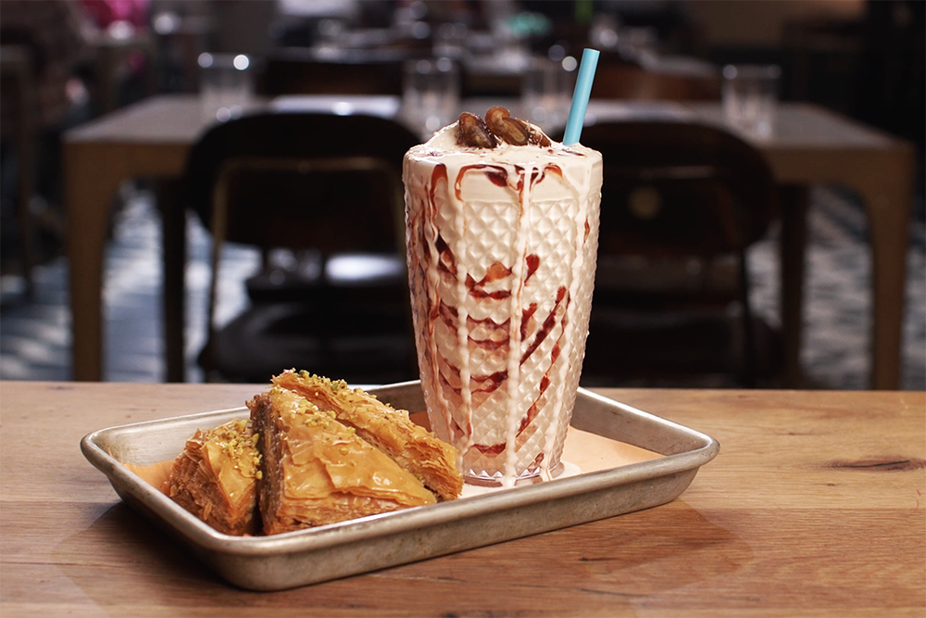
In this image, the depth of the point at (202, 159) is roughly 211cm.
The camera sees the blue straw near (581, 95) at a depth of 89cm.
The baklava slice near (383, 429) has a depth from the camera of 83cm.
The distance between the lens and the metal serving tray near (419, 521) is 78cm.
